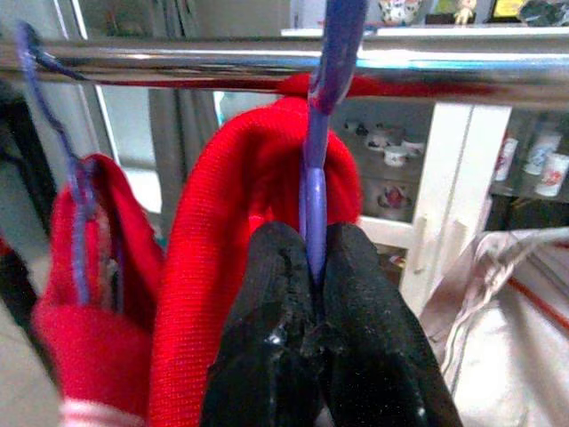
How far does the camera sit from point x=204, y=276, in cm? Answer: It's 11.1 cm away.
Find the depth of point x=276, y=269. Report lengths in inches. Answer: Looks like 2.8 in.
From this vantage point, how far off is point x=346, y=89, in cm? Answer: It's roughly 7.2 cm from the lens.
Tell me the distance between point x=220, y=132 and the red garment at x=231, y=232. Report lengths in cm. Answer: Straight line: 3.4 cm.
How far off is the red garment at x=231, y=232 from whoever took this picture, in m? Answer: That's 0.121 m.
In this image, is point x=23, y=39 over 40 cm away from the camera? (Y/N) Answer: N
